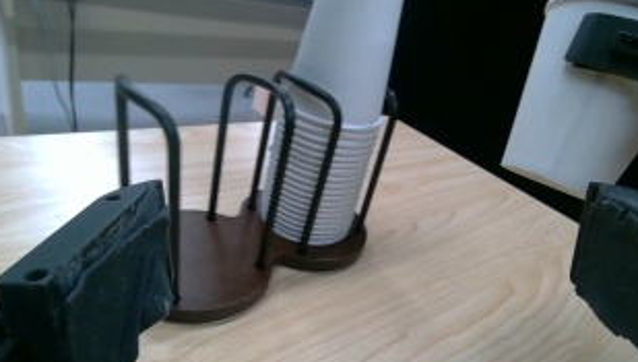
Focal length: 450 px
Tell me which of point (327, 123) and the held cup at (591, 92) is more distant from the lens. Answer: point (327, 123)
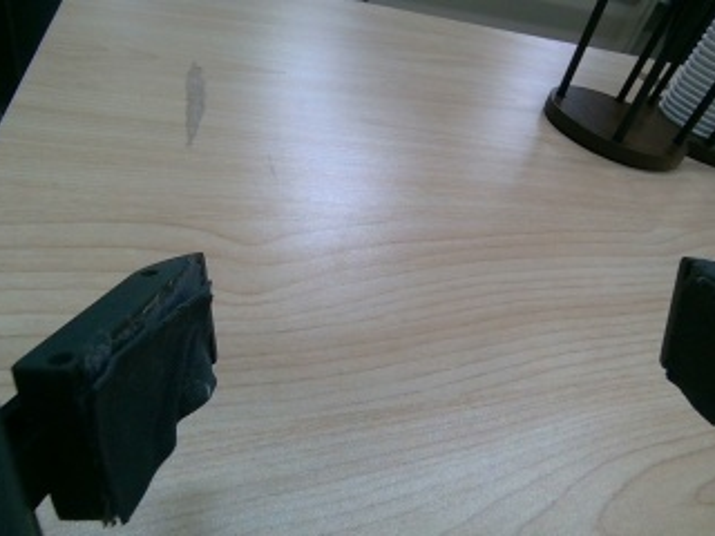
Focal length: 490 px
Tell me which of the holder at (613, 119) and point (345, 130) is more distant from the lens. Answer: holder at (613, 119)
